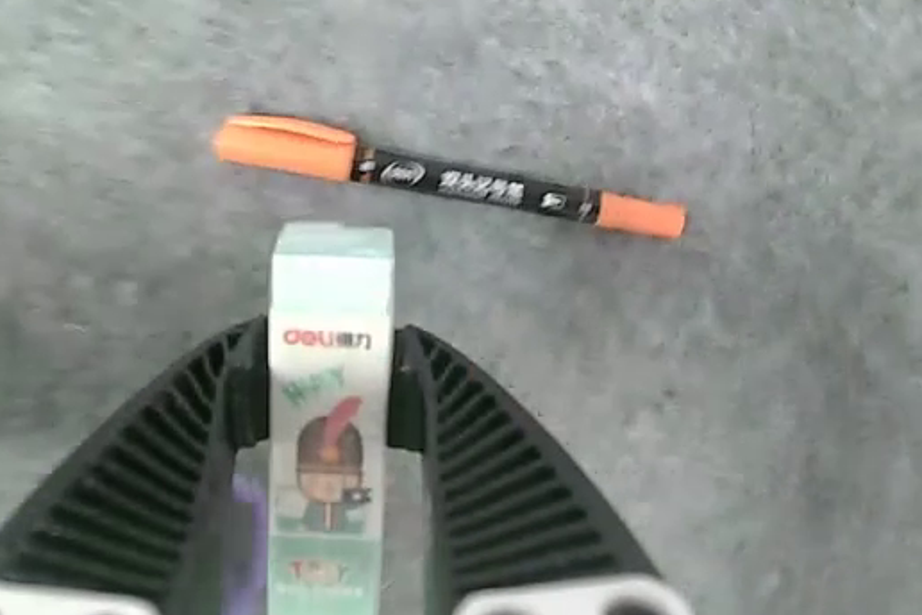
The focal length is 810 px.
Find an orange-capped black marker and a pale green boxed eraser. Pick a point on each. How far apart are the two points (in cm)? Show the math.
Orange-capped black marker: at (447, 183), depth ≈ 23.7 cm
Pale green boxed eraser: at (333, 306), depth ≈ 12.5 cm
Difference across the image ≈ 3.8 cm
Depth difference = 23.7 − 12.5 = 11.2 cm
Total distance = √(difference across the image² + depth difference²) = √(3.8² + 11.2²) = 11.8 cm
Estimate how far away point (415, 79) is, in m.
0.25
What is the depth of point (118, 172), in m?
0.25
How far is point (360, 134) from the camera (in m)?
0.25
